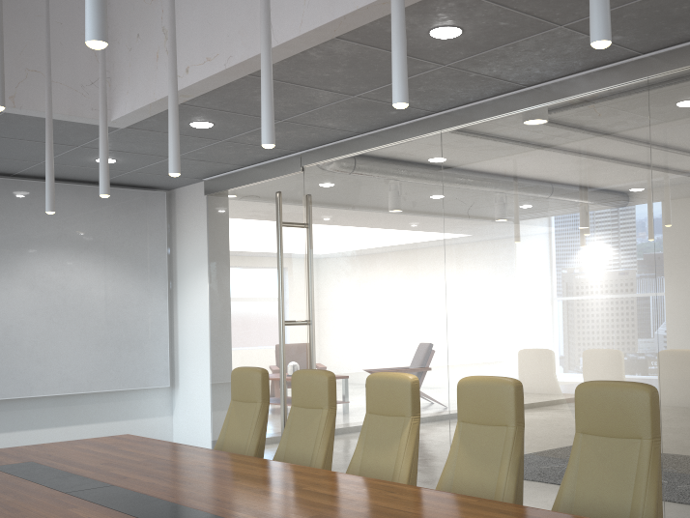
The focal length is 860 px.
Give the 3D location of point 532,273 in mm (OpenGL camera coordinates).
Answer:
(1458, -116, -6586)

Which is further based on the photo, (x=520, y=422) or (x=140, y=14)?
(x=140, y=14)

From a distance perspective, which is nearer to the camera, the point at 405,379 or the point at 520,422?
the point at 520,422

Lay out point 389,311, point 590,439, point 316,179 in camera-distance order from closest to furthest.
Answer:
point 590,439 → point 389,311 → point 316,179

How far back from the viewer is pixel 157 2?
6837mm

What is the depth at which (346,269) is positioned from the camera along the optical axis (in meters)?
8.37

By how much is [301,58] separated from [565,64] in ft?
6.13

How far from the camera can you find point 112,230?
10.6m

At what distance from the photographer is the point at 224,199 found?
33.4 ft

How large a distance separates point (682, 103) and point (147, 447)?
14.1 feet

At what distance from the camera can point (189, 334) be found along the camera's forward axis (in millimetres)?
10802

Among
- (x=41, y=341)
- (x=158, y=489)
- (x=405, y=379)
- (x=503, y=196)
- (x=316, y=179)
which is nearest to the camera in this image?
(x=158, y=489)

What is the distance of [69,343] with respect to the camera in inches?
399

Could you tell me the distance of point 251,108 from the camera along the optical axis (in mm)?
7159

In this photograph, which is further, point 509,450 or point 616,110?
point 616,110

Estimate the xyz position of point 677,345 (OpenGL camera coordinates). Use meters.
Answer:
(2.22, -0.58, -5.61)

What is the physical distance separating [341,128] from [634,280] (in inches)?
125

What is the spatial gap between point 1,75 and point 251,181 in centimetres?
609

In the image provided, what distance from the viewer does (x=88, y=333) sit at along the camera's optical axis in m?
10.3

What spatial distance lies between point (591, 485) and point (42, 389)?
752cm

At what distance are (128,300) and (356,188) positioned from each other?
3.80 meters

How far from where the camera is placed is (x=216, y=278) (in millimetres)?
10269

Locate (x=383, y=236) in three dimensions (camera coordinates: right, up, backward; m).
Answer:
(0.36, 0.21, -7.96)
